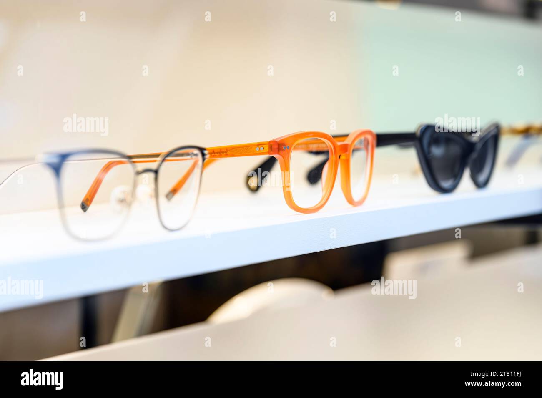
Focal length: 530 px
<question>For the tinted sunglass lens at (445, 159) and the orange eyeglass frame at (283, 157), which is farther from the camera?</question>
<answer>the tinted sunglass lens</answer>
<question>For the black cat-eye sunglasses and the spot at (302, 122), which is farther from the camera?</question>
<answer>the spot at (302, 122)</answer>
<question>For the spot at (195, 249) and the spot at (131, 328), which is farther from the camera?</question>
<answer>the spot at (131, 328)</answer>
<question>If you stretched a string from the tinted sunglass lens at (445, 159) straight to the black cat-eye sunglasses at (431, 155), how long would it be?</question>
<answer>~14 millimeters</answer>
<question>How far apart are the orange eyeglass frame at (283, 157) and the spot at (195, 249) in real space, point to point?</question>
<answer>~87 millimeters</answer>
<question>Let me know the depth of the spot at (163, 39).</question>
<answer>~401 millimeters</answer>
